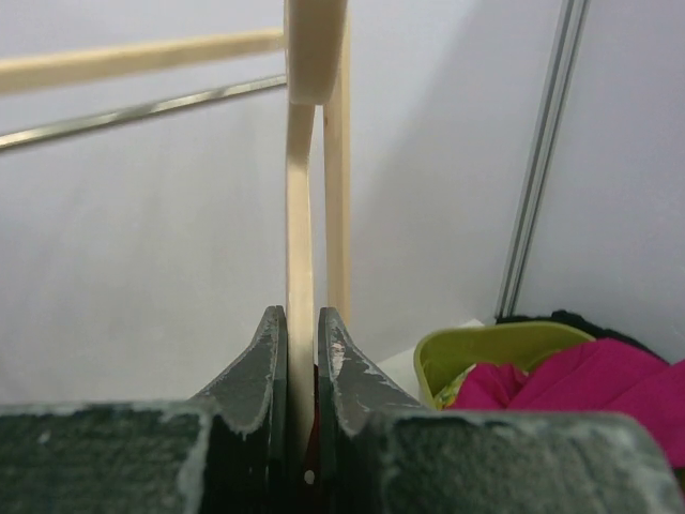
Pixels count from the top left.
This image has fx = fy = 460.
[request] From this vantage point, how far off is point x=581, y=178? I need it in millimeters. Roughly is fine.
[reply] About 833 millimeters
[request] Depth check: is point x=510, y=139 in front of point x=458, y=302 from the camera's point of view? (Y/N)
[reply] Y
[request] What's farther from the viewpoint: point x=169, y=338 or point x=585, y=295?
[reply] Point x=585, y=295
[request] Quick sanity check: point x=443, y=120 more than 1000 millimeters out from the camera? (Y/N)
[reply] N
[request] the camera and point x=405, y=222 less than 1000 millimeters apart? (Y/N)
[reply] Y
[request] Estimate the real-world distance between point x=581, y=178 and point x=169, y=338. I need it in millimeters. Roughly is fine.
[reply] About 733 millimeters
